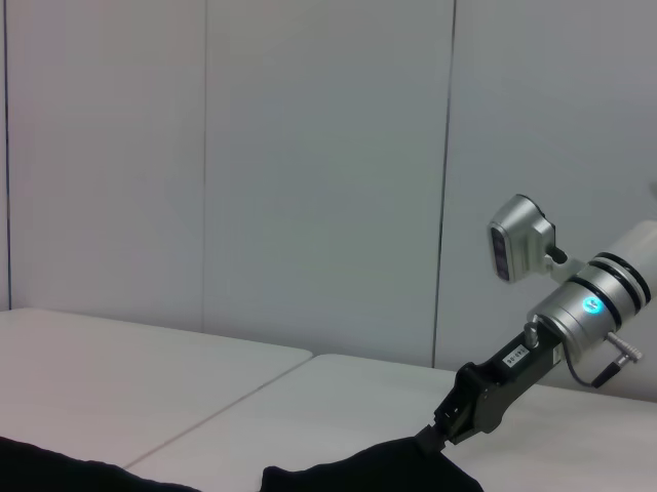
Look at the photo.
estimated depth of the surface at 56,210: 1101 millimeters
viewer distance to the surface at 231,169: 983 millimeters
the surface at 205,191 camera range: 1002 millimeters
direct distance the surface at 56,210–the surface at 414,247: 633 millimeters
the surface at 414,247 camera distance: 893 millimeters
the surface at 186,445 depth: 594 millimeters
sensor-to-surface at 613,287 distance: 557 millimeters
